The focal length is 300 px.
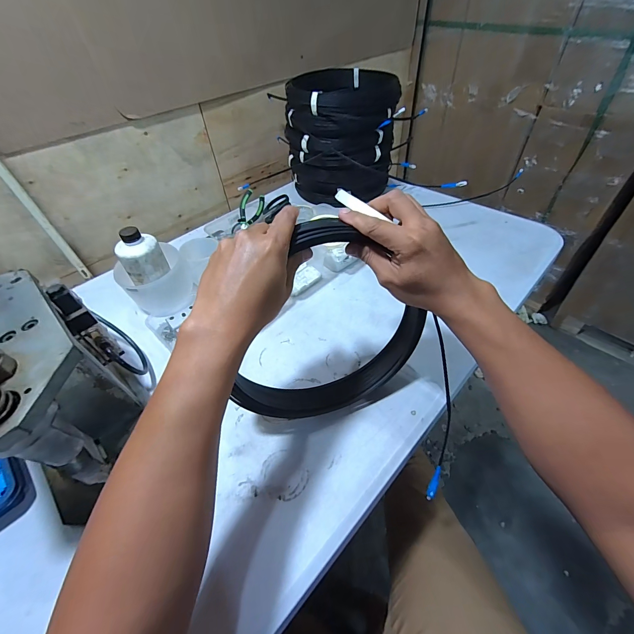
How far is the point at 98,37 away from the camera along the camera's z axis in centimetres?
59.8

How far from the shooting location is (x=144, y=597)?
7.15 inches

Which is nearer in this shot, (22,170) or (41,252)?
(22,170)

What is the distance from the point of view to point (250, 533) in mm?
355

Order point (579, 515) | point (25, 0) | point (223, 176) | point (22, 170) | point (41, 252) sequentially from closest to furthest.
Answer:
point (579, 515), point (25, 0), point (22, 170), point (41, 252), point (223, 176)

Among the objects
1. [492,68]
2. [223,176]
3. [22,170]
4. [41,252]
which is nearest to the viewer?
[22,170]

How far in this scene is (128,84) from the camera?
0.67 m

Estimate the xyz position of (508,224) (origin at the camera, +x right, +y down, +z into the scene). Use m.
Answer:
(0.461, -0.222, 0.722)

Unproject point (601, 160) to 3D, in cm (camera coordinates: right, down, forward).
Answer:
(92.5, -50.9, 97.9)

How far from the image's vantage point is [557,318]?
1.36m

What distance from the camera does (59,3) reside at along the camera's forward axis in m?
0.54

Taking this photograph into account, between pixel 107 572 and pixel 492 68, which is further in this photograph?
pixel 492 68

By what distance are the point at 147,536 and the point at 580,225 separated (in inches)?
59.10

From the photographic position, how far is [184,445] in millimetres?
221

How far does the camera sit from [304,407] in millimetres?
424

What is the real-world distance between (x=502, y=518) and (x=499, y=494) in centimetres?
6.5

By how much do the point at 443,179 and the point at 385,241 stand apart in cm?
135.2

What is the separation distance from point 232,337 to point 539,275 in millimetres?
645

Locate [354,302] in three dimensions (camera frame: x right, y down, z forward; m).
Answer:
(0.077, -0.030, 0.610)

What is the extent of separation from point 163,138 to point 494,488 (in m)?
1.41

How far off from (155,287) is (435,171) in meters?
1.36

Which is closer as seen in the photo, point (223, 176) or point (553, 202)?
point (223, 176)

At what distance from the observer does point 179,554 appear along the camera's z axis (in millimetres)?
203
